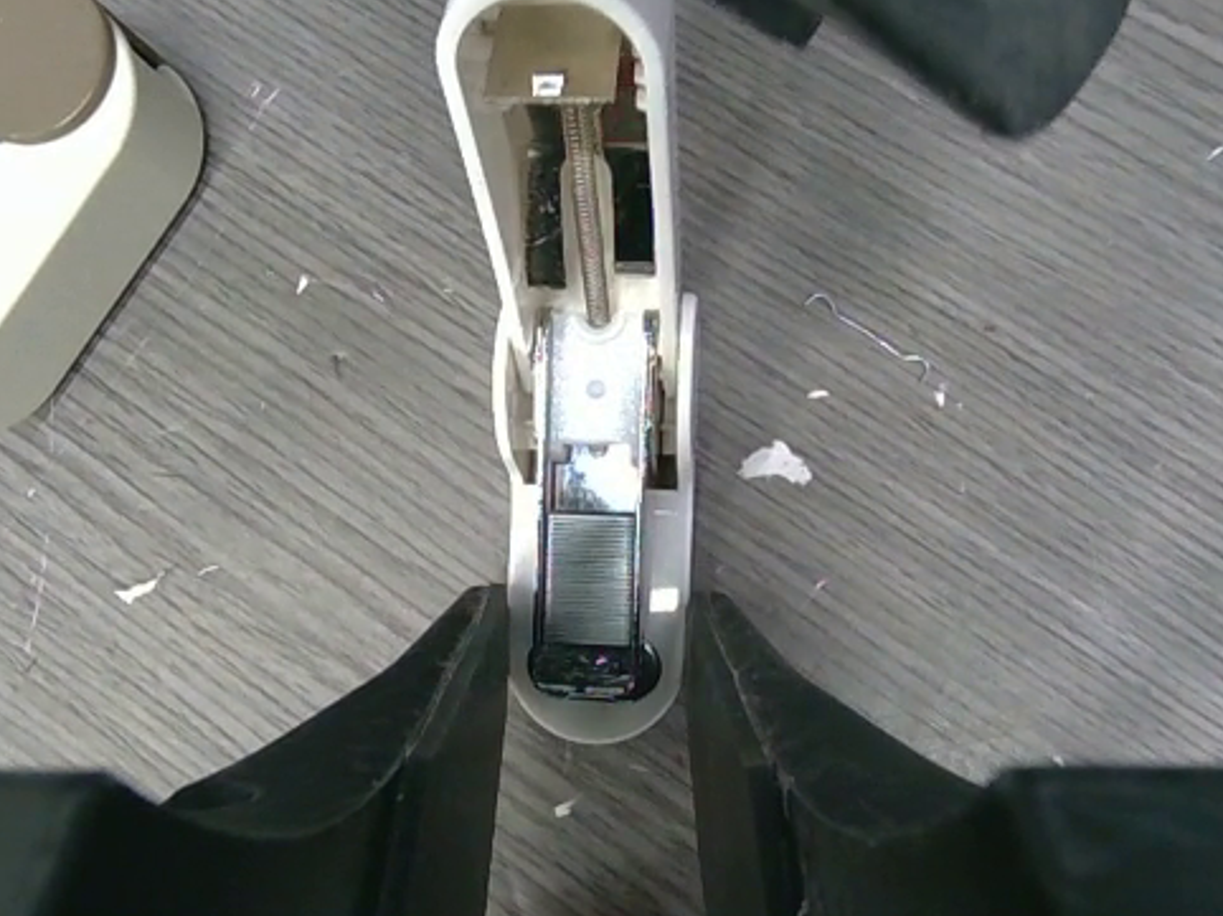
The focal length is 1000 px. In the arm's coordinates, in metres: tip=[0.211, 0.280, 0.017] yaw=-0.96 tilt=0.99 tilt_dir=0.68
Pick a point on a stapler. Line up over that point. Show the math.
Stapler: pixel (11, 171)
Where the gripper would land: (595, 612)
Gap right in the picture: about -0.084 m
Gap up in the picture: about 0.065 m
Picture right, in the arm's axes = (cos(yaw), sin(yaw)) = (cos(-0.96), sin(-0.96)) = (0.574, -0.819)
Picture up, in the arm's axes = (-sin(yaw), cos(yaw)) = (0.819, 0.574)
Move = gap right * picture right + gap up * picture up = -0.084 * (0.574, -0.819) + 0.065 * (0.819, 0.574) = (0.005, 0.106) m
Target = tip + move = (0.211, 0.280) + (0.005, 0.106) = (0.216, 0.386) m
Length of the move = sqrt(0.005^2 + 0.106^2) = 0.106 m
Already lined up (within 0.02 m)? 0.106 >= 0.02, so no
